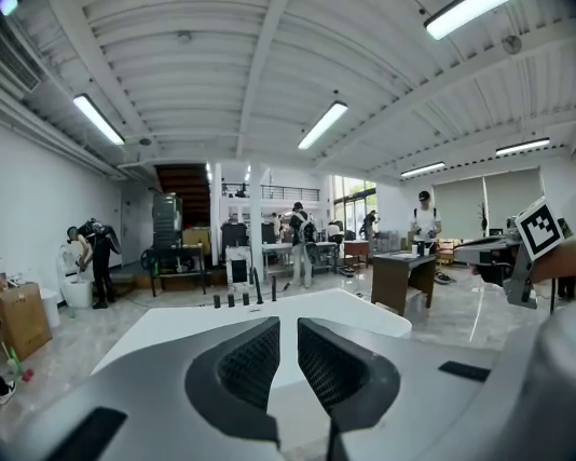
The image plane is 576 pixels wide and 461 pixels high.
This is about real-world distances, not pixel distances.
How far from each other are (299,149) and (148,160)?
120.59 inches

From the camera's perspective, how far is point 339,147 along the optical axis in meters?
2.927

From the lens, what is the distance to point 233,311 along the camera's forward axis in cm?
93.7

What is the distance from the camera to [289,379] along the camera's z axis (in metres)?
0.420

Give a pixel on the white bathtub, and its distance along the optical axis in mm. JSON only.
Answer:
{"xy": [346, 312], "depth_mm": 888}

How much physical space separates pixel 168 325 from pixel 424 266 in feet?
8.746

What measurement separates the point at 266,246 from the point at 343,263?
216.5cm

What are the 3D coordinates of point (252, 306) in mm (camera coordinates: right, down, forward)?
(-238, 509, 1022)

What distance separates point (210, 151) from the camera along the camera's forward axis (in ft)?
9.544

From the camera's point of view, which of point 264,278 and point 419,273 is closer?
point 419,273

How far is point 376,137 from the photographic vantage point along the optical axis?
8.661ft

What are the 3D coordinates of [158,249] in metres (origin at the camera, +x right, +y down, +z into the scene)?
(-2.153, 0.300, 2.276)

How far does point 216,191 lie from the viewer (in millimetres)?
3399

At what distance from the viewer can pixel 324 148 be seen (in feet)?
10.690

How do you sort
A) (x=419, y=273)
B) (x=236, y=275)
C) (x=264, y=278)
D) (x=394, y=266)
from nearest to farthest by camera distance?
1. (x=394, y=266)
2. (x=419, y=273)
3. (x=236, y=275)
4. (x=264, y=278)

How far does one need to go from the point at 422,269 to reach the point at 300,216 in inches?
81.10

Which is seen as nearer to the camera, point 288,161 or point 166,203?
point 166,203

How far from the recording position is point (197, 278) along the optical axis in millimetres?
2935
